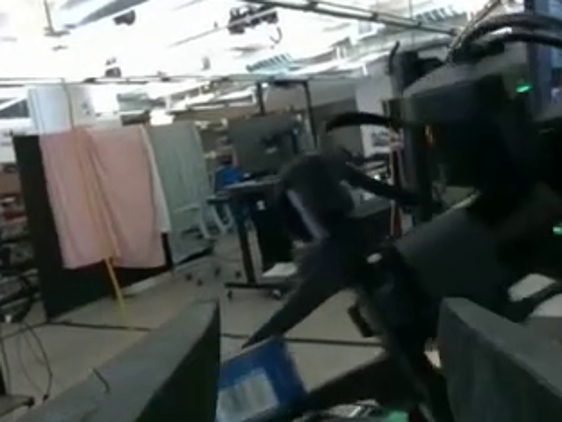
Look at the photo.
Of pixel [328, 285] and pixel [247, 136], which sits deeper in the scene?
pixel [247, 136]
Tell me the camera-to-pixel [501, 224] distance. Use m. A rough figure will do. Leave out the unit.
0.3
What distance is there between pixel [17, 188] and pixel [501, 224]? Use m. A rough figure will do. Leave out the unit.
5.1
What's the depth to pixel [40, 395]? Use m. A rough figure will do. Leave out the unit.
3.3
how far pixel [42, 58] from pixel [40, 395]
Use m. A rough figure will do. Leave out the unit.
3.0
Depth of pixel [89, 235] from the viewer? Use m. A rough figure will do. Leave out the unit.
5.0
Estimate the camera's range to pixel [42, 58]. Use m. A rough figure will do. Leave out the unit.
5.0
